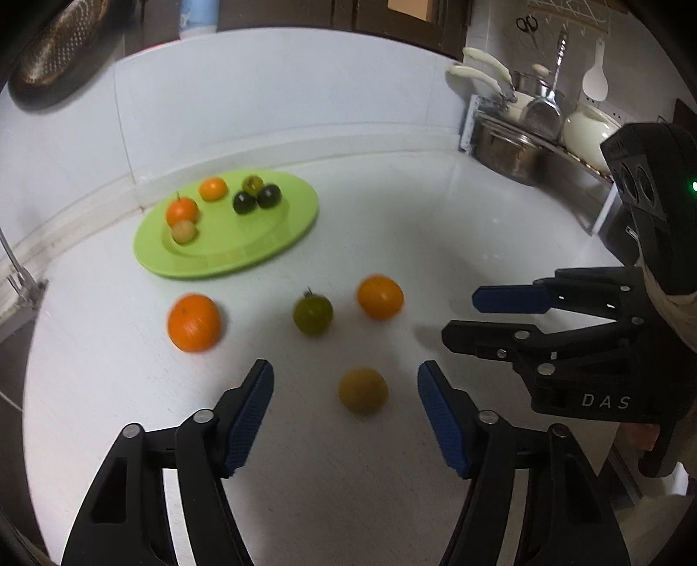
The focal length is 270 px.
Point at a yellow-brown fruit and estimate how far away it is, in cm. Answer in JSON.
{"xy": [362, 390], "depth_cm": 14.1}
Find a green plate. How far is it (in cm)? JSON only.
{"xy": [261, 248], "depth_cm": 22.8}
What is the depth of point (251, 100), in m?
0.30
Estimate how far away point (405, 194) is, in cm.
34.9
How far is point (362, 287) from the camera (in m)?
0.19
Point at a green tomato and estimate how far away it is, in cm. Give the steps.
Pixel: (312, 314)
Edges: (302, 333), (322, 295)
Size in pixels = sqrt((322 - 302)^2 + (333 - 295)^2) = 43 px
Real size: about 2.9 cm
Distance from the camera = focal length * real size / size in pixels = 270 * 2.9 / 43 = 18.2 cm
